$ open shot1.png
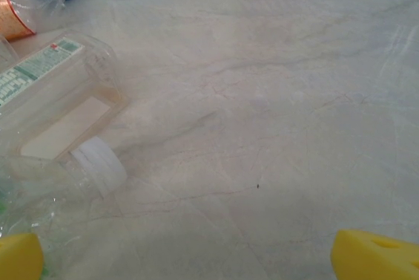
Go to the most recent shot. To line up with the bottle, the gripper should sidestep left.
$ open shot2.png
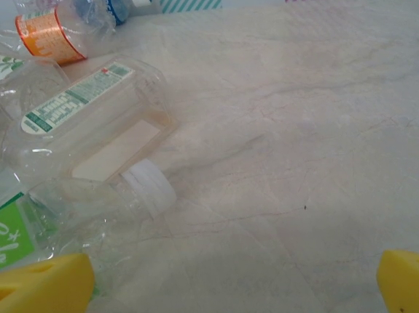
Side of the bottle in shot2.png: left.
